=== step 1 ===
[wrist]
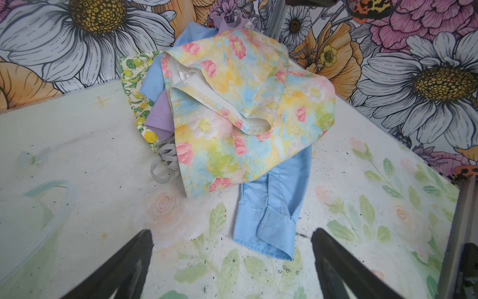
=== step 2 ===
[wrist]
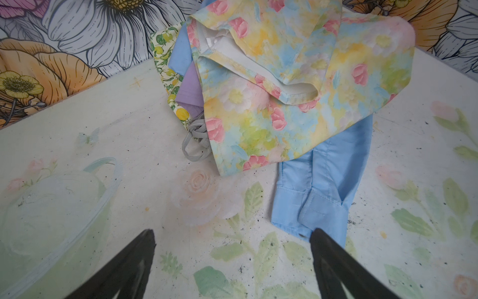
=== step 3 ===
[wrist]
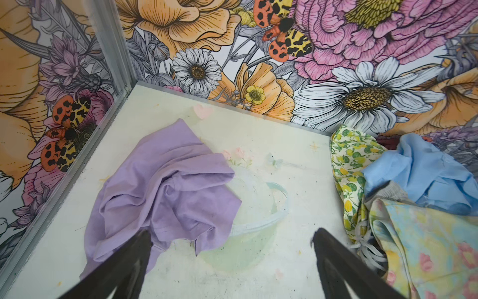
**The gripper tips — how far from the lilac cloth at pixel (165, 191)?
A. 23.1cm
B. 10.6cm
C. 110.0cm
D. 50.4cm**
A

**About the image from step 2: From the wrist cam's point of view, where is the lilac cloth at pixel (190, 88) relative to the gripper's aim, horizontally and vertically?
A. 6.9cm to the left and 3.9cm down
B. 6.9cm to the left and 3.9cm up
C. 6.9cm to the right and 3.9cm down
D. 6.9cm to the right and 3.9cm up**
B

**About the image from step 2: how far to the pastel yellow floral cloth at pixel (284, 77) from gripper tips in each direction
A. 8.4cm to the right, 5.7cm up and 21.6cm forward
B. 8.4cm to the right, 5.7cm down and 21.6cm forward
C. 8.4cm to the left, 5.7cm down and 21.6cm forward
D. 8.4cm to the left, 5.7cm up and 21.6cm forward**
A

